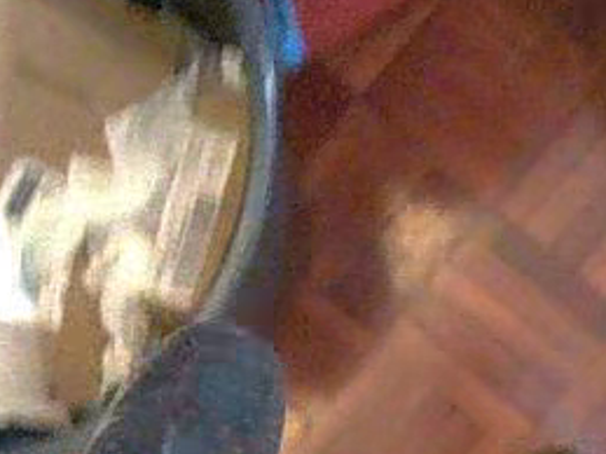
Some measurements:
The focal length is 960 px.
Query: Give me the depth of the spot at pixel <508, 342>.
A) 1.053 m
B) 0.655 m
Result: B) 0.655 m
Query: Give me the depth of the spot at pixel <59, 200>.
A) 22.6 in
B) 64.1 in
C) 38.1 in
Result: A) 22.6 in
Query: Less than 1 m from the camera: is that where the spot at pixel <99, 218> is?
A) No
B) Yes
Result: B) Yes
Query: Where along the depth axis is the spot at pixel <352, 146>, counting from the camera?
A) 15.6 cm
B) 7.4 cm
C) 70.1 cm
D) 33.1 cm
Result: C) 70.1 cm
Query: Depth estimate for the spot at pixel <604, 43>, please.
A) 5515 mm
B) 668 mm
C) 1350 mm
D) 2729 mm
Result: B) 668 mm
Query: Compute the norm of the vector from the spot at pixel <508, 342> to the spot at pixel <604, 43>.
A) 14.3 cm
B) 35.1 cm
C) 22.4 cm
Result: C) 22.4 cm
